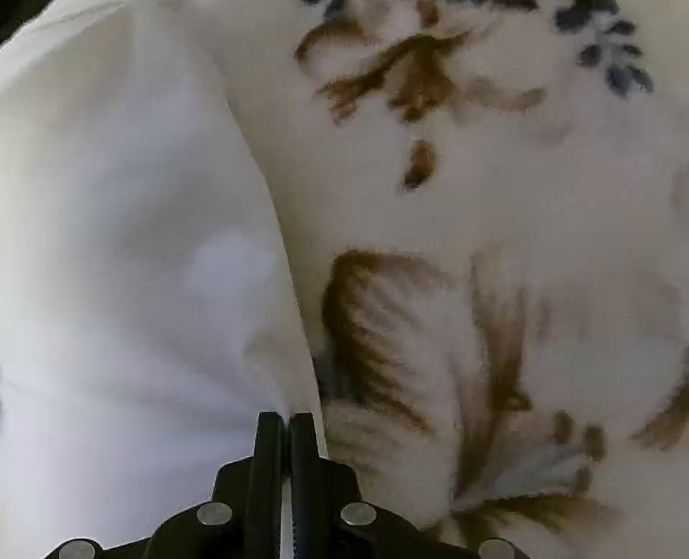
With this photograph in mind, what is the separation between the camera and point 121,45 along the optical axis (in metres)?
0.136

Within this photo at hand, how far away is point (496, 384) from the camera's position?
10.7cm

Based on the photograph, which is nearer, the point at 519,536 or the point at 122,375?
the point at 519,536

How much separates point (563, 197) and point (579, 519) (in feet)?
0.285

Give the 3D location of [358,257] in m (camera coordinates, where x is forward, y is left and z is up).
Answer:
(0.119, -0.004, 0.006)

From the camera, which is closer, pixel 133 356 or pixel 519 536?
pixel 519 536

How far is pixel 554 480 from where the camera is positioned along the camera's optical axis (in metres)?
0.101

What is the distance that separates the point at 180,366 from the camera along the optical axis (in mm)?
125

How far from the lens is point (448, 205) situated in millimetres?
113

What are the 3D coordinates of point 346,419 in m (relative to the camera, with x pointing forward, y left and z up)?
(0.117, -0.001, -0.038)

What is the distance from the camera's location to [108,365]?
13.2 centimetres

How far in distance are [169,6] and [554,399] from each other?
185 millimetres

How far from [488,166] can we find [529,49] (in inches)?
1.58

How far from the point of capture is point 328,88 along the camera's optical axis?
12.3 cm

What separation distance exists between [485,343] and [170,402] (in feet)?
0.309

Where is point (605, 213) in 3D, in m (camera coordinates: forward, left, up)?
(0.101, -0.069, 0.018)

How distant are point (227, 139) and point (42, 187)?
8.1 cm

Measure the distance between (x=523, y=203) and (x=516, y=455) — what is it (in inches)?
2.56

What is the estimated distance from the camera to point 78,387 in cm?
13.6

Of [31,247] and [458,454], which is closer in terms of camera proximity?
[458,454]

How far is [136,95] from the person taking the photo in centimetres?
13.5
